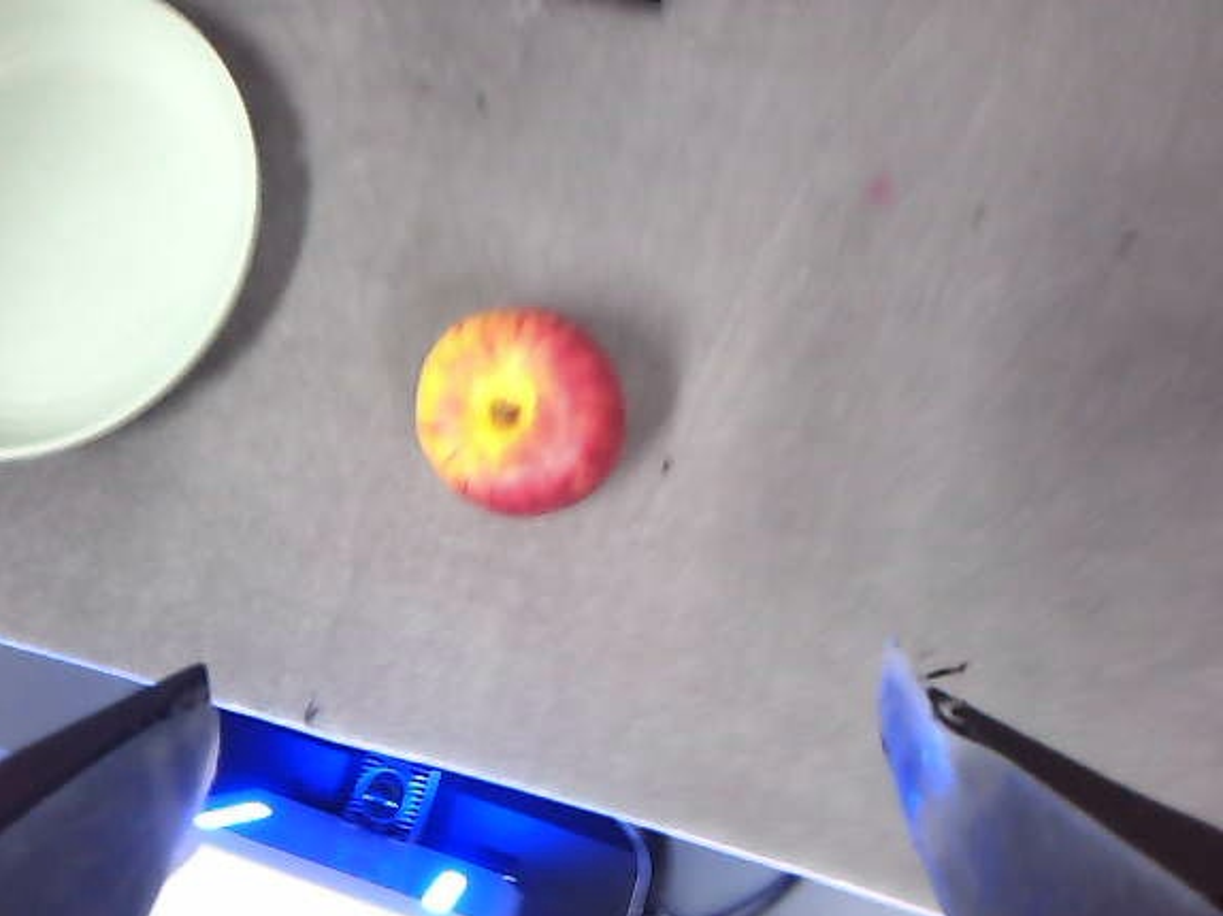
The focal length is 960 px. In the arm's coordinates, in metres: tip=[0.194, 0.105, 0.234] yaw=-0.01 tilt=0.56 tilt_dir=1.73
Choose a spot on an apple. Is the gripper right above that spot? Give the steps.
Apple: pixel (518, 410)
Going straight down, the gripper lands at: (613, 687)
Offset right in the image ≈ -0.028 m
Offset up in the image ≈ 0.087 m
Image right, in the arm's axes = (cos(yaw), sin(yaw)) = (cos(-0.01), sin(-0.01)) = (1.000, -0.010)
Image up, in the arm's axes = (-sin(yaw), cos(yaw)) = (0.010, 1.000)
Move = offset right * image right + offset up * image up = -0.028 * (1.000, -0.010) + 0.087 * (0.010, 1.000) = (-0.027, 0.087) m
Goal = tip + move = (0.194, 0.105) + (-0.027, 0.087) = (0.167, 0.192) m
Distance to move = sqrt((-0.027)^2 + 0.087^2) = 0.091 m
Lined up (within 0.02 m)? 0.091 >= 0.02, so no
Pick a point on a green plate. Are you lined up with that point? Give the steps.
Green plate: pixel (47, 214)
Going straight down, the gripper lands at: (613, 687)
Offset right in the image ≈ -0.235 m
Offset up in the image ≈ 0.189 m
Image right, in the arm's axes = (cos(yaw), sin(yaw)) = (cos(-0.01), sin(-0.01)) = (1.000, -0.010)
Image up, in the arm's axes = (-sin(yaw), cos(yaw)) = (0.010, 1.000)
Move = offset right * image right + offset up * image up = -0.235 * (1.000, -0.010) + 0.189 * (0.010, 1.000) = (-0.233, 0.191) m
Goal = tip + move = (0.194, 0.105) + (-0.233, 0.191) = (-0.039, 0.296) m
Distance to move = sqrt((-0.233)^2 + 0.191^2) = 0.301 m
Lined up (within 0.02 m)? 0.301 >= 0.02, so no
